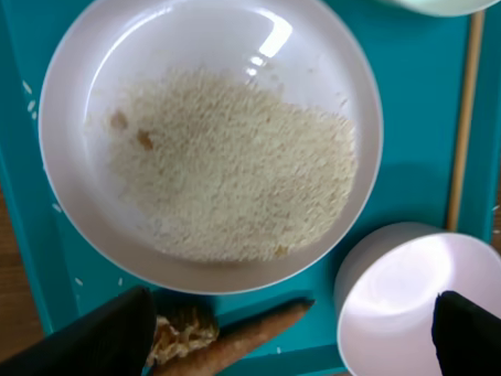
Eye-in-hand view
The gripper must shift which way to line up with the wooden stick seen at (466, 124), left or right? Right, I think.
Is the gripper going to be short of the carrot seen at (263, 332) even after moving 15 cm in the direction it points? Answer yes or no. No.
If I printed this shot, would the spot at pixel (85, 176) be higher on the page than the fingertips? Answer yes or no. Yes.
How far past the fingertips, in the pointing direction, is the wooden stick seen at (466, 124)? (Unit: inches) Roughly 6.5 in ahead of the tips.
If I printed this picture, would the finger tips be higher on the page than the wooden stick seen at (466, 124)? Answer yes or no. No.
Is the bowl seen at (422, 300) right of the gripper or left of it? Right, as far as I can tell.
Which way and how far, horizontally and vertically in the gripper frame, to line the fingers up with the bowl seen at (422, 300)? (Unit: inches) The sideways and vertical offset from the gripper's axis to the bowl seen at (422, 300) is 3.8 in to the right and 5.1 in down.
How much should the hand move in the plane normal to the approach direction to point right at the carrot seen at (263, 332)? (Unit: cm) It's 2.1 cm to the left and 13.0 cm down.
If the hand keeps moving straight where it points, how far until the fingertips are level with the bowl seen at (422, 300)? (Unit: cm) Around 13.1 cm to go.
